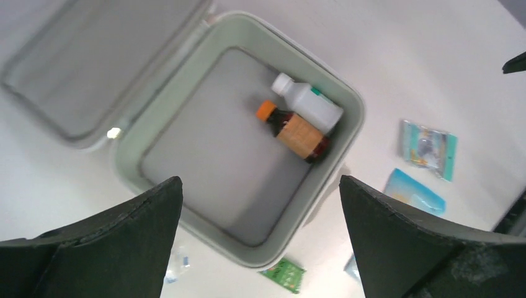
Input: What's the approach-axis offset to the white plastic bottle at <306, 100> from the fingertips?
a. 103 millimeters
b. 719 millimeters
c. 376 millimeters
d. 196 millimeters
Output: d.
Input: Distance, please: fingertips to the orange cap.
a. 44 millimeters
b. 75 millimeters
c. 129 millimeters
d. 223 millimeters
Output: d.
